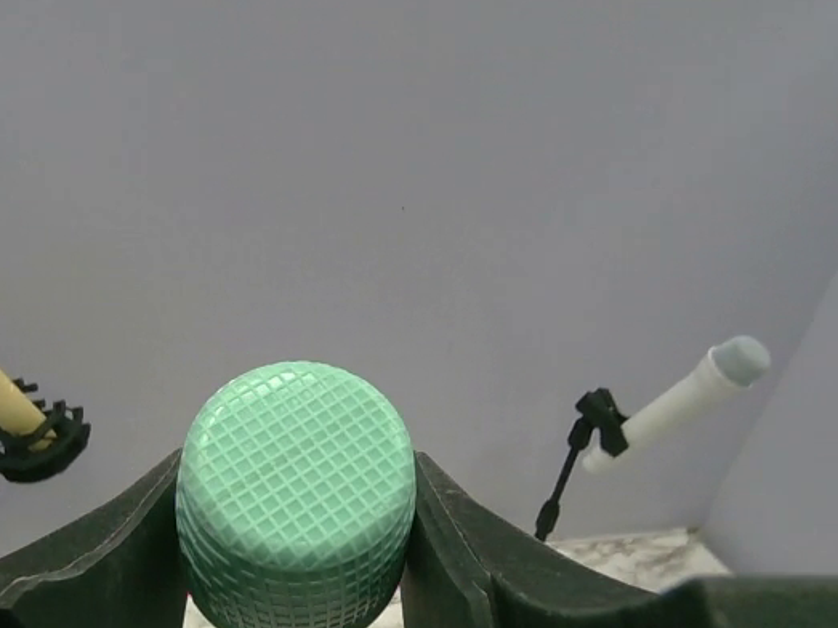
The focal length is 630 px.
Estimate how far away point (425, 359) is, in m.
0.759
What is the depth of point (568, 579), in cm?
7.3
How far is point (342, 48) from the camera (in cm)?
56.1
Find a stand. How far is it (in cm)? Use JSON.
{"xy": [0, 452], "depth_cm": 55.3}
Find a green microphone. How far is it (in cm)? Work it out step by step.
Position in the image: (297, 476)
Edges: (180, 535), (407, 535)
Size in the image = 407 - 180 = 227 px
Physical size ≈ 4.0 cm
Depth = focal length · physical size / size in the image = 630 · 4.0 / 227 = 11.1 cm
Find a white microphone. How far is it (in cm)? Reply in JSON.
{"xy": [734, 364], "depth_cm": 58.2}
